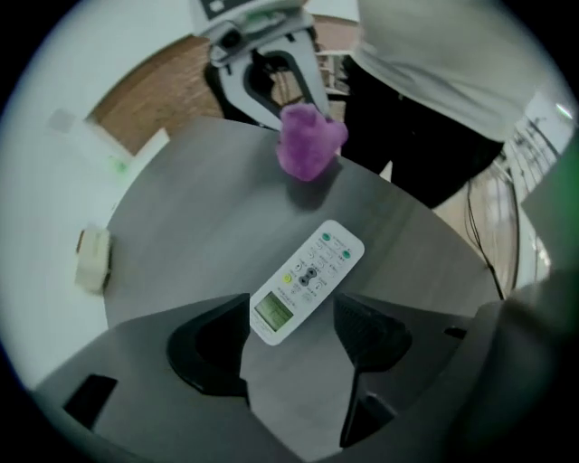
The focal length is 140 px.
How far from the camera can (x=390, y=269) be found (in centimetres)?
12.1

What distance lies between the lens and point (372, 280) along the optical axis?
12.2cm

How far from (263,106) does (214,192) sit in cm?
16.4

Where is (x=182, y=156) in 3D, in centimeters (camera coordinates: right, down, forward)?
(-33.7, -22.5, 32.4)

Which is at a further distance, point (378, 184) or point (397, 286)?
point (378, 184)

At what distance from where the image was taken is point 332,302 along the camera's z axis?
123mm

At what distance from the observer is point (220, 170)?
238 mm

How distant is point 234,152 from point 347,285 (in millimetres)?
308

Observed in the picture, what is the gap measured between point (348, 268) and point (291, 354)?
0.107 metres

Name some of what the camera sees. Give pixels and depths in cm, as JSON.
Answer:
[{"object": "white remote control", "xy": [307, 279], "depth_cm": 12.0}]

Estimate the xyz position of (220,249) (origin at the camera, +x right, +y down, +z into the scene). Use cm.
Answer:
(-9.6, 2.7, 17.1)

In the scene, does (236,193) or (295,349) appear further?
(236,193)

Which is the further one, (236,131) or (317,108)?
(236,131)

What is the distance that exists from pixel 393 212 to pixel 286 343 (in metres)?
0.189

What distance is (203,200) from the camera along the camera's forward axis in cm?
21.7

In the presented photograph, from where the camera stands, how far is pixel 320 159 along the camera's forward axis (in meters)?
0.113

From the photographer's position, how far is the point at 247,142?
0.841 feet

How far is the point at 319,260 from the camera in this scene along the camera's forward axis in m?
0.124
